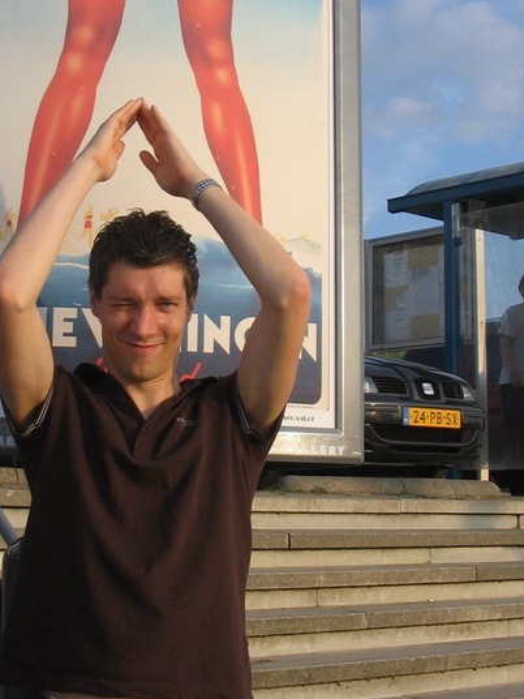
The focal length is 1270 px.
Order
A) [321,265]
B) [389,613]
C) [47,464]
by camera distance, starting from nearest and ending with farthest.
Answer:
[47,464]
[321,265]
[389,613]

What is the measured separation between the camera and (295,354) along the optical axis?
2.10 m

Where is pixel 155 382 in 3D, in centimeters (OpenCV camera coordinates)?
(-18, 6, 214)

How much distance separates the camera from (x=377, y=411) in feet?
28.4

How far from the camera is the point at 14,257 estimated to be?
2.00 metres

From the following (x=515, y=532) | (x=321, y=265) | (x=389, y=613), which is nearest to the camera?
(x=321, y=265)

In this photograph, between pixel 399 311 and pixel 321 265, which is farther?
pixel 399 311

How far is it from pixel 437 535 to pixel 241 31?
483 centimetres

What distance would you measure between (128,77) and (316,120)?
1.44ft

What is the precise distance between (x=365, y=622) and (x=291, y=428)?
331 cm

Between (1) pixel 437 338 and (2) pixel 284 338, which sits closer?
(2) pixel 284 338

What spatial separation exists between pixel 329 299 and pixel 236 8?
2.24 feet

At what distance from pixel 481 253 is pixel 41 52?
8574mm

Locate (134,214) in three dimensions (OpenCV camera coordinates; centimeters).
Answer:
(-22, -23, 218)

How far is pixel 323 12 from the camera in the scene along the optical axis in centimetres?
288

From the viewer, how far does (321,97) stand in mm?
2856

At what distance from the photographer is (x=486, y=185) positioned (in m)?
10.8

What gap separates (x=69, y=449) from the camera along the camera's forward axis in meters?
2.01

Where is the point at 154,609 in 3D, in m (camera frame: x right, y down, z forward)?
(-0.16, 0.39, 1.90)

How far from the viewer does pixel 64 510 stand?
6.47 feet

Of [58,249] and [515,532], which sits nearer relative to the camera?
[58,249]

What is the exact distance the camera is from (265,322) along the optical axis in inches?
82.9

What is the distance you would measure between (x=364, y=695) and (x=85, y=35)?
11.7 feet
